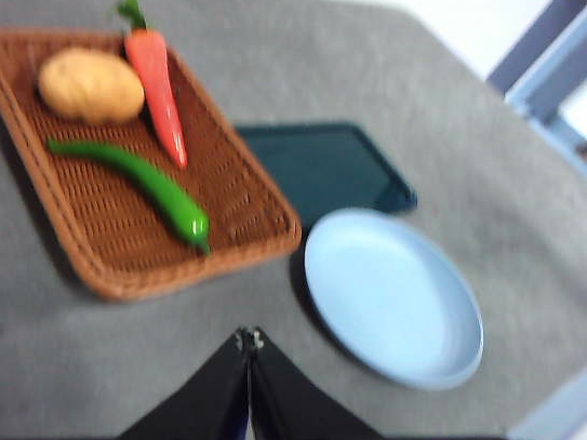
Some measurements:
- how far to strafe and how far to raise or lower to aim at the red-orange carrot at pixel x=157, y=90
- Approximately 0.089 metres to the left and 0.046 metres up.
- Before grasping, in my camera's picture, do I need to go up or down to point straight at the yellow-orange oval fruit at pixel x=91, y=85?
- Up, in its own frame.
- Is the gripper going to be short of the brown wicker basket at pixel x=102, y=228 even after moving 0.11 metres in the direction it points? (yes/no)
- yes
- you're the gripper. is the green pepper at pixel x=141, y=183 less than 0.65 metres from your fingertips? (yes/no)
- yes
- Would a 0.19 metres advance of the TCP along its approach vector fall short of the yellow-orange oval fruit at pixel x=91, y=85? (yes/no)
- yes
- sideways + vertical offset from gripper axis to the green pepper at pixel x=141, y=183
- Aligning the claw with the green pepper at pixel x=141, y=183 in the gripper's frame takes 0.094 metres to the left and 0.027 metres down.
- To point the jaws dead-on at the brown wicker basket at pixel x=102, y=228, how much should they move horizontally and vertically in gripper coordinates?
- The in-plane displacement from the gripper axis to the brown wicker basket at pixel x=102, y=228 amounts to 0.121 metres to the left and 0.057 metres down.
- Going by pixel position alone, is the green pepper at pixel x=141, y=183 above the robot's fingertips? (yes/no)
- Yes.
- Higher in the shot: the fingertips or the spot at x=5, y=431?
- The fingertips are higher in the shot.
